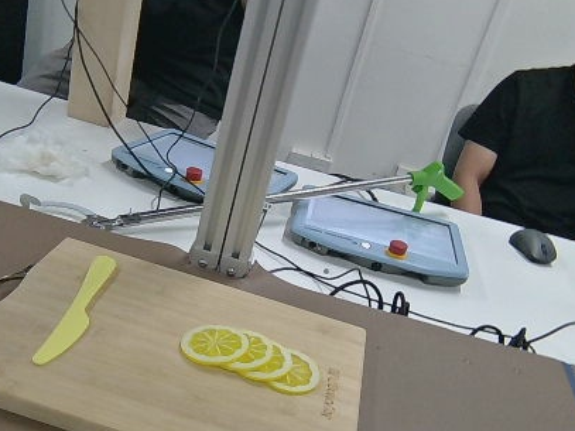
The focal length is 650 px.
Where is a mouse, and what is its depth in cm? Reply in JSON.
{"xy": [534, 245], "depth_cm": 124.1}
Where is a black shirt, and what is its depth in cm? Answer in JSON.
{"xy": [570, 157], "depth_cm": 164.1}
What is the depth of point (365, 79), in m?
2.48
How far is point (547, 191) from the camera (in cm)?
167.0
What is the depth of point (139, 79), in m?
1.52
